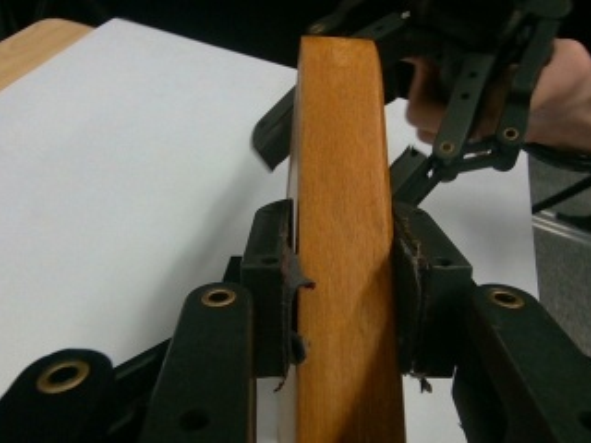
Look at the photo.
The camera is separated from pixel (80, 131) by 14.0 inches.
The z-distance from the camera to pixel (386, 373) is 3.2 inches.
Measured from the camera, pixel (398, 211) is 4.0 inches away.
Seen from the camera, of pixel (479, 407) and pixel (372, 131) the further one is pixel (372, 131).
Checking pixel (506, 107) against pixel (313, 342), the one with less depth is pixel (313, 342).
